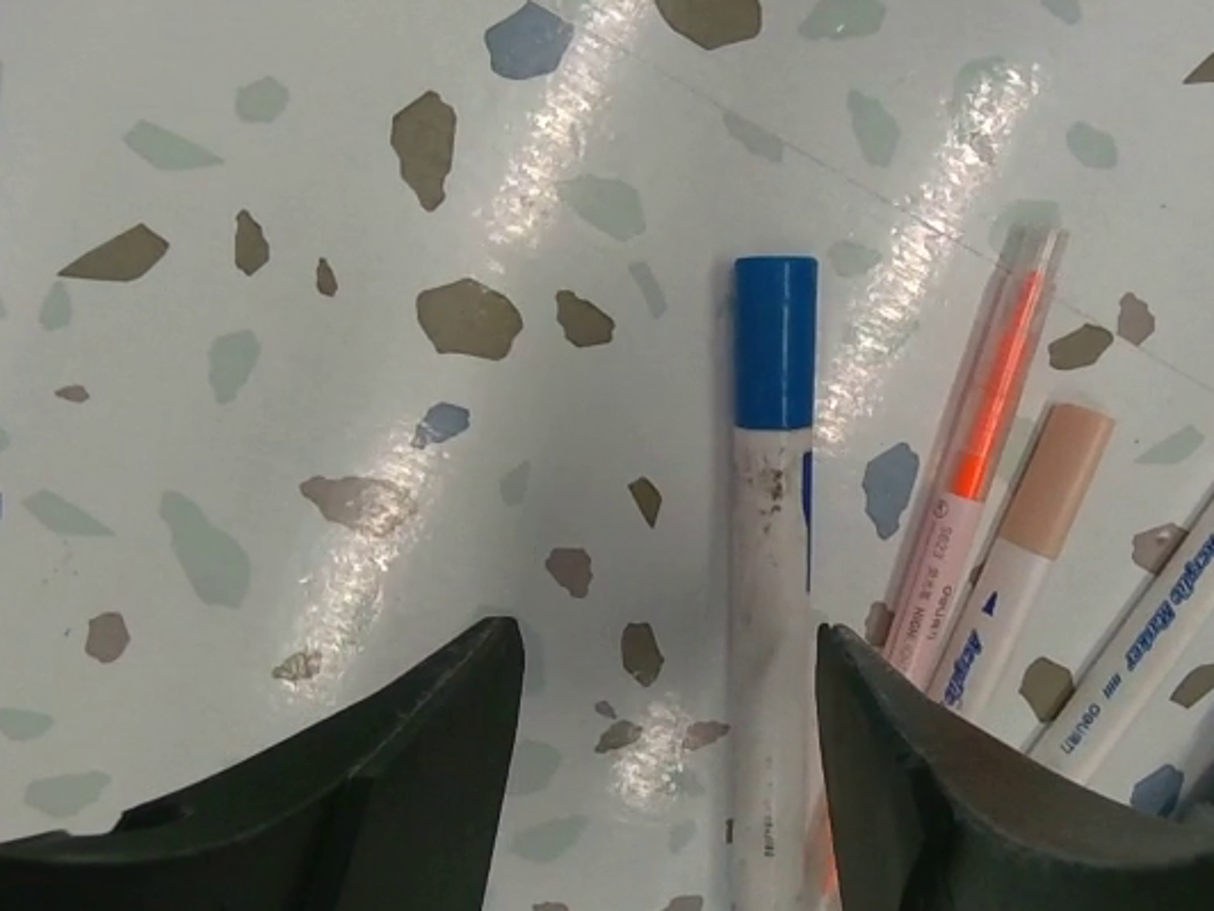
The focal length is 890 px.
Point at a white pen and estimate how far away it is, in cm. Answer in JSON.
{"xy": [770, 441], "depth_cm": 16.2}
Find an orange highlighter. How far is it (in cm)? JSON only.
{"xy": [916, 642], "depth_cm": 18.1}
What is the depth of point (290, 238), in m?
0.158
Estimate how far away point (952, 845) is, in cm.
6.7
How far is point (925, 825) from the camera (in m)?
0.074
